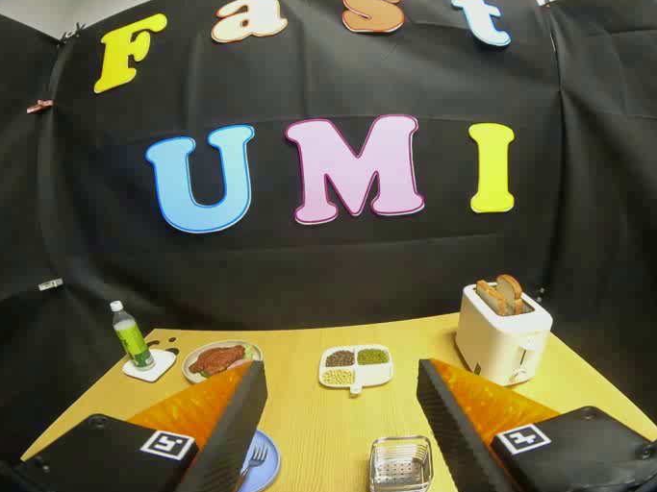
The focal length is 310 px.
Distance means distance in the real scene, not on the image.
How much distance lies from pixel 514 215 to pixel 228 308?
94.2cm

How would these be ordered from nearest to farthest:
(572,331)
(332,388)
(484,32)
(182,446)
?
(182,446) < (332,388) < (484,32) < (572,331)

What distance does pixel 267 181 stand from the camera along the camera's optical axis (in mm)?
821

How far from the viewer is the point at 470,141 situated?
796 millimetres

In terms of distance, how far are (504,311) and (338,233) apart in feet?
1.646

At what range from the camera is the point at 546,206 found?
2.772 ft

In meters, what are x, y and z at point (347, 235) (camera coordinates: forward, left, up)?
(0.862, -0.052, 0.032)

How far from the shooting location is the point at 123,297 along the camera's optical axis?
915mm

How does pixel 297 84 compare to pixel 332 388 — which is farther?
pixel 297 84

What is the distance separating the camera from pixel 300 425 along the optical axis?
0.478 m

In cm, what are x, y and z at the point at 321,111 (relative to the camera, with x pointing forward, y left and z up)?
(77.5, 2.1, 41.2)

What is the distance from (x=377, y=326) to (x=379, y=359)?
20.4 centimetres

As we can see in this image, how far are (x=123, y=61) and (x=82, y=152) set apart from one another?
38.0 cm

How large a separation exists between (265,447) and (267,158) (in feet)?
2.498

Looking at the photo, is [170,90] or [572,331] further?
[572,331]

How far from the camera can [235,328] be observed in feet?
3.066

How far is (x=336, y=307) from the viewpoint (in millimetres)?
913

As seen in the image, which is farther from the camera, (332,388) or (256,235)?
(256,235)

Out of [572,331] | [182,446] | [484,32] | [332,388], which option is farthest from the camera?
[572,331]

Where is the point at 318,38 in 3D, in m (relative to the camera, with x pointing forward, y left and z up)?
(0.716, 0.036, 0.679)

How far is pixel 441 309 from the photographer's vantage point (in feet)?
3.019

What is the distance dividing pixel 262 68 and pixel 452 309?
1.006m

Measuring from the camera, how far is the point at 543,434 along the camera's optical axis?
5.7 cm
